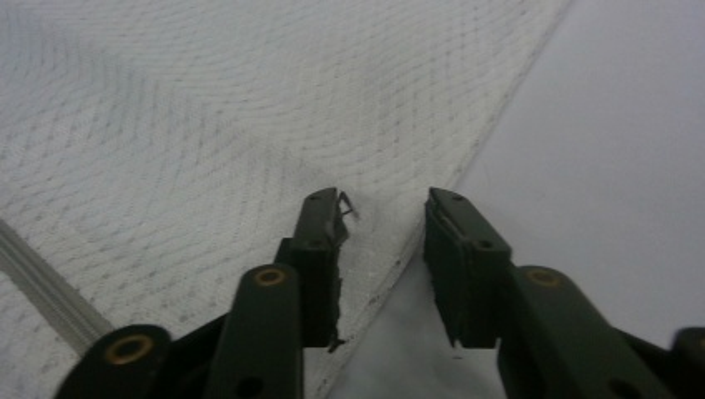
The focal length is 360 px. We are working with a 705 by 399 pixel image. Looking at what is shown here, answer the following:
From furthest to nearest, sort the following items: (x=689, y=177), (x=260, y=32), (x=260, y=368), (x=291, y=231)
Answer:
(x=260, y=32)
(x=689, y=177)
(x=291, y=231)
(x=260, y=368)

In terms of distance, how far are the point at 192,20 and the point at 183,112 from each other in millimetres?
62

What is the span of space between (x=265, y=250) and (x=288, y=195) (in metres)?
0.017

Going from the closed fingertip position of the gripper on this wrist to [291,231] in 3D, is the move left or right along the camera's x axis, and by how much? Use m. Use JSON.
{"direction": "left", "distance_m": 0.025}

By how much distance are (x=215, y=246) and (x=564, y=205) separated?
0.113 meters

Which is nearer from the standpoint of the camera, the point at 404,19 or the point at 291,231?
the point at 291,231

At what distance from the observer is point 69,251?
0.313 ft

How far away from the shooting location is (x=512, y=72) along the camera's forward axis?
0.472 ft

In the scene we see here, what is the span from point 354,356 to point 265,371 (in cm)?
6.1

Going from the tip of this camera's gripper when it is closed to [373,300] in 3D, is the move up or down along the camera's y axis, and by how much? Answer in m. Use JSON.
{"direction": "down", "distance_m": 0.024}

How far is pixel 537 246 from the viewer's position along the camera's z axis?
0.385ft

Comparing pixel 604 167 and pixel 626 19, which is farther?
pixel 626 19

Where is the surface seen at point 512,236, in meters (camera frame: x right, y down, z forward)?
(0.053, 0.012, 0.118)

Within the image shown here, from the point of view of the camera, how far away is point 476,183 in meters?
0.125

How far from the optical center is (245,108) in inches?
5.19

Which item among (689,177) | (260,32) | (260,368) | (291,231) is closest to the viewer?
(260,368)

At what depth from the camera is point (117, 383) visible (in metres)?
0.050

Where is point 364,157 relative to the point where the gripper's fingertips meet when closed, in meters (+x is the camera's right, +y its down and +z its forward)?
(-0.005, -0.020, 0.001)

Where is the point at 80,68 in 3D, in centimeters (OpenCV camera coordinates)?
(-11.0, -5.3, 14.5)

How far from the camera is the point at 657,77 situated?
0.146 m

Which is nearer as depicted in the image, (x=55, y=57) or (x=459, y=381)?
(x=459, y=381)

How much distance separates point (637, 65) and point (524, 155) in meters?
0.070

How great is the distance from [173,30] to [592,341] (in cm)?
18.0

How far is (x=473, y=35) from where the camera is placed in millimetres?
152

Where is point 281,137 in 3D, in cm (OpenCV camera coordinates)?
(-2.3, -2.0, 11.6)

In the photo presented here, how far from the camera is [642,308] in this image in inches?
4.34

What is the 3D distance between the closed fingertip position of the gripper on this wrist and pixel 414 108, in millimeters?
50
